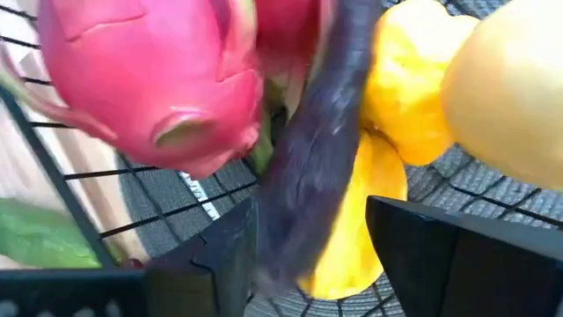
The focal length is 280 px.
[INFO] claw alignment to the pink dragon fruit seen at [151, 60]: left: 5.9 cm; up: 5.4 cm
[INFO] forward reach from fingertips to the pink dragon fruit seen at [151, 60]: 1.0 cm
